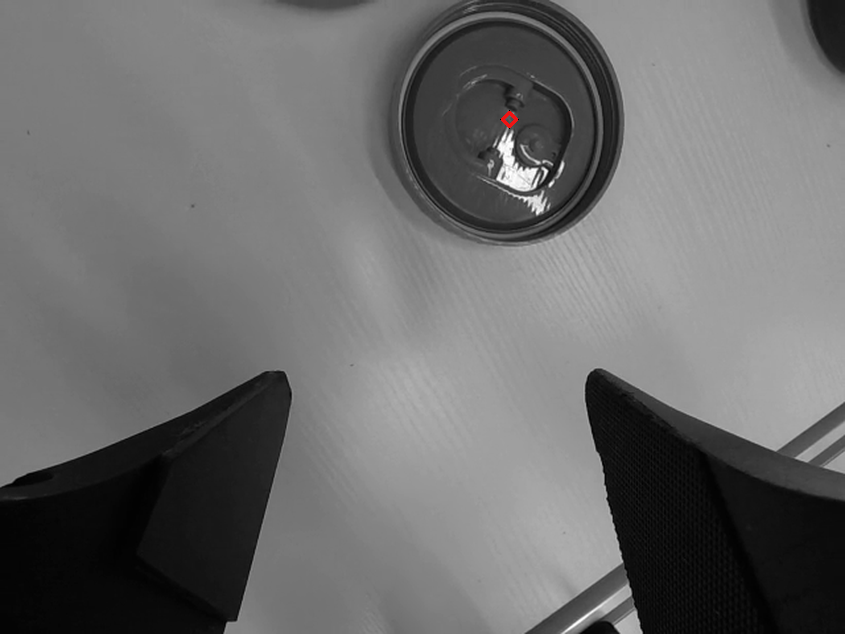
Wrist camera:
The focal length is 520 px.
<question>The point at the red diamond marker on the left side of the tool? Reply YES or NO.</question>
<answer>NO</answer>
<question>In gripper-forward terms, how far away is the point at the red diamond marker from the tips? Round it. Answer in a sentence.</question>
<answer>Counting only the direction the gripper points, the point at the red diamond marker is ahead of the jaw tips by 0.16 metres.</answer>
